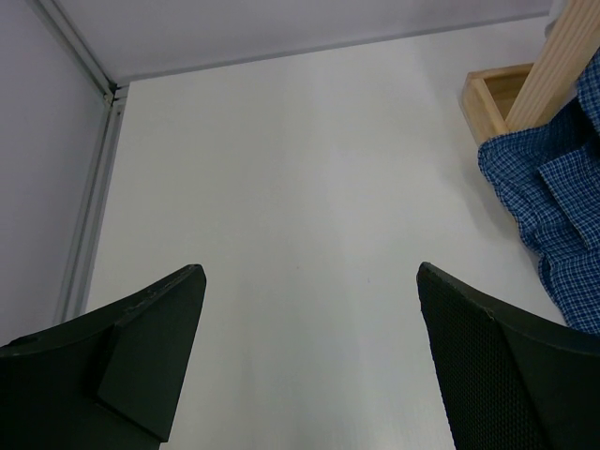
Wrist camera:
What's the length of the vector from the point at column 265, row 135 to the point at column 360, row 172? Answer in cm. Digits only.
15.9
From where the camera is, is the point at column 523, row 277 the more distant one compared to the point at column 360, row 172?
No.
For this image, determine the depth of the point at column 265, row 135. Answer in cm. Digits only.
55.5
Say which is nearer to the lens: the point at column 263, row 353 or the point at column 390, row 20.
point at column 263, row 353
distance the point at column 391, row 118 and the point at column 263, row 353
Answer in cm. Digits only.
37.5
